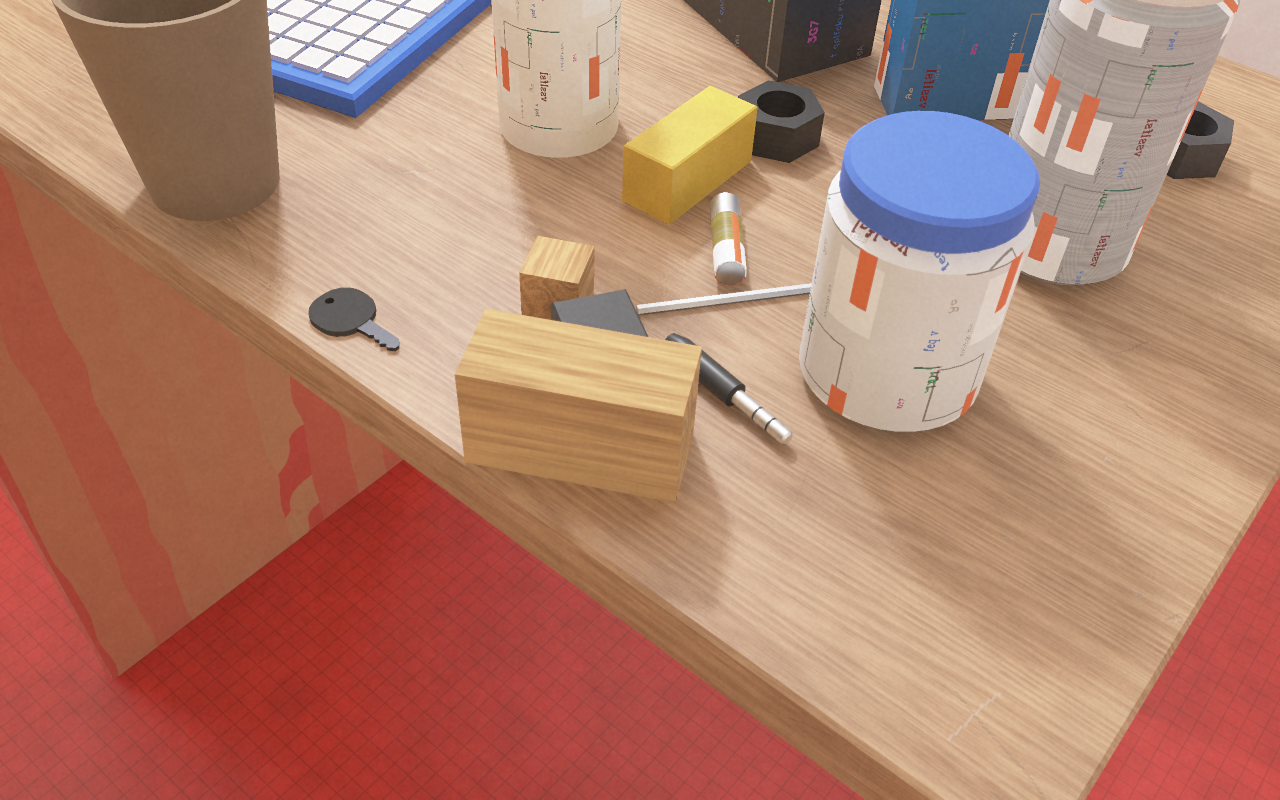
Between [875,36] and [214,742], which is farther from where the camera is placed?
[214,742]

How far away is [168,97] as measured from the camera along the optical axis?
490 millimetres

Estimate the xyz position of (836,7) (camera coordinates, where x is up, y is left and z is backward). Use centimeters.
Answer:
(20.9, -10.4, -63.0)

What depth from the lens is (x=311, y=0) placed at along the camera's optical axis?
658 millimetres

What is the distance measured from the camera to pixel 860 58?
665 mm

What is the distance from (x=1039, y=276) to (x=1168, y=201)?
10.6 centimetres

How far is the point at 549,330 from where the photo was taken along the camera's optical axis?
0.435m

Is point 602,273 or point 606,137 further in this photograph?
point 606,137

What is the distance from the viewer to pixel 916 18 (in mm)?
577

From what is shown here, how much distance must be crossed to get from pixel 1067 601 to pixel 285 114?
1.448 ft

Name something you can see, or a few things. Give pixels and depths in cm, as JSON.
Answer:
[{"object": "cube", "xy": [555, 275], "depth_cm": 49.0}, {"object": "block", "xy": [578, 404], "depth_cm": 41.5}]

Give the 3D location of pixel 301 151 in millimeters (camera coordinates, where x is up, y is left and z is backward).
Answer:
(123, 168, -587)

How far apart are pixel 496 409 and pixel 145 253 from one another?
9.09 inches

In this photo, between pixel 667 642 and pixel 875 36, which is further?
pixel 875 36

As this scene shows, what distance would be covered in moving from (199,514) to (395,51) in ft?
2.836

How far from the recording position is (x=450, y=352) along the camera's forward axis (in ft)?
1.618

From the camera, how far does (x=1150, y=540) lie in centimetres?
43.7

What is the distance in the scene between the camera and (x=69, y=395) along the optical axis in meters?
1.119
